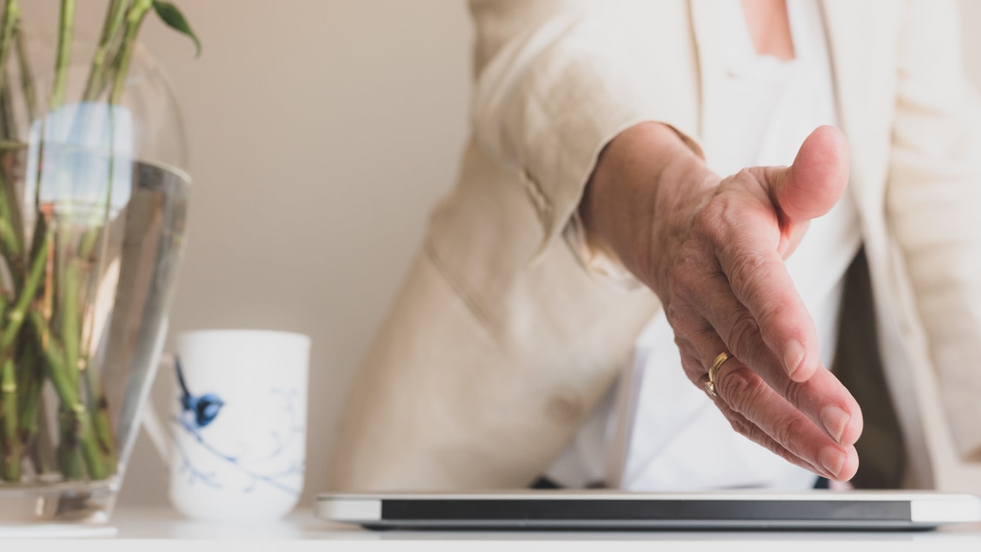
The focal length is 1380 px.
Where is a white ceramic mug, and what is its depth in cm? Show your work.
Position in the image: (235, 424)
Edge pixels: (225, 519), (244, 330)
Span in pixels = sqrt((244 - 225)**2 + (519 - 330)**2) = 190 px
Real span ~ 10.6 cm
Distance from the camera = focal length * real span / span in pixels = 1380 * 10.6 / 190 = 77.0 cm
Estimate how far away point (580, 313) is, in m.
0.940
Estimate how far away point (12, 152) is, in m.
0.657
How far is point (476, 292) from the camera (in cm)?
98.0
